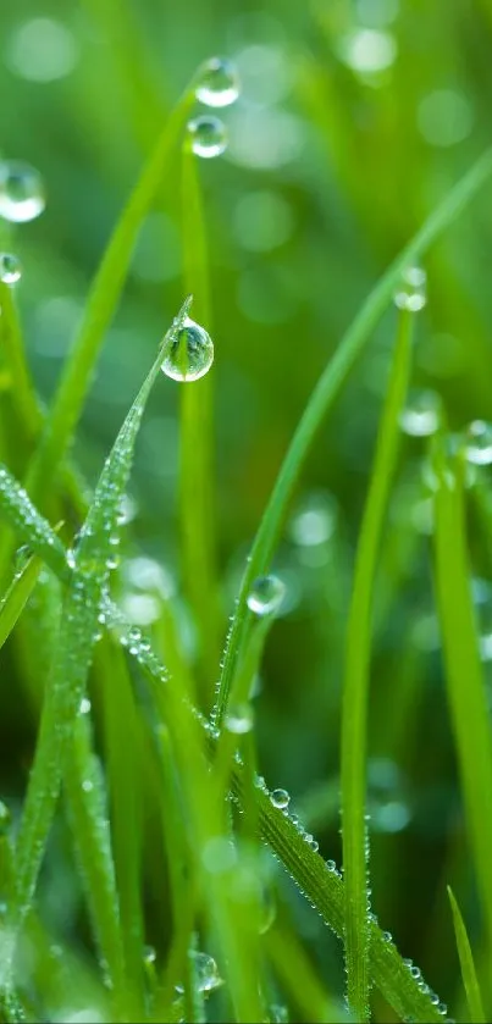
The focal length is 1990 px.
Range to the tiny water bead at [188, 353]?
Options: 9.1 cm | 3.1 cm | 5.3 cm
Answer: 9.1 cm
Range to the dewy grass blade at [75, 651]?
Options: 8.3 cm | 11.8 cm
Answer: 8.3 cm
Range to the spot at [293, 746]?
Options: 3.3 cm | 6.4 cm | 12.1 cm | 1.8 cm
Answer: 12.1 cm
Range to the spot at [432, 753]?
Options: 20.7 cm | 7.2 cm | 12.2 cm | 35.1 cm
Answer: 12.2 cm
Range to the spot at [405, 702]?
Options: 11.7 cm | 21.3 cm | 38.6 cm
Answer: 11.7 cm
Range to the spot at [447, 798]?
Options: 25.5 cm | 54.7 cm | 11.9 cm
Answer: 11.9 cm
